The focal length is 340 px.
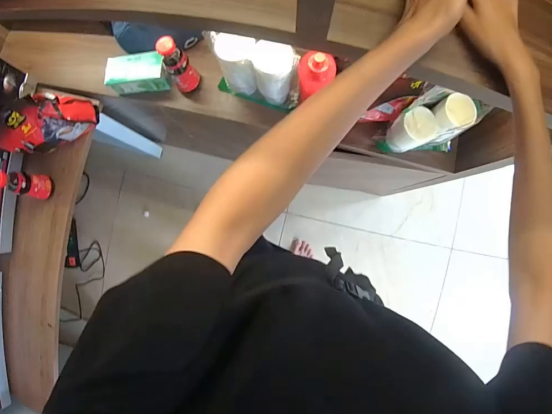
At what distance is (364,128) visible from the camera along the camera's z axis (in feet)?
2.417

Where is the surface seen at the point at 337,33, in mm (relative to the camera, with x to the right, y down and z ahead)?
(59, -175, 307)

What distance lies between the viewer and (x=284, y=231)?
4.928 feet

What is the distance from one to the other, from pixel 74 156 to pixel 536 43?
967 millimetres

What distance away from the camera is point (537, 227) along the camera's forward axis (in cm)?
26.6

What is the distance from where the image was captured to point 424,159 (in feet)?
2.390

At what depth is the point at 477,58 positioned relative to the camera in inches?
11.89

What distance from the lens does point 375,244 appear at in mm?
1488

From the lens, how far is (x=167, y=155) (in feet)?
5.234

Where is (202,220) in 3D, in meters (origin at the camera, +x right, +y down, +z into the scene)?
(-0.059, 0.011, 0.268)

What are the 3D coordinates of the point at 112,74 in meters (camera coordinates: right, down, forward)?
(-0.382, -0.291, 0.672)

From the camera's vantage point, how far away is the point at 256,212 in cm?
28.1

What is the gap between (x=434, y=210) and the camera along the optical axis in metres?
1.515
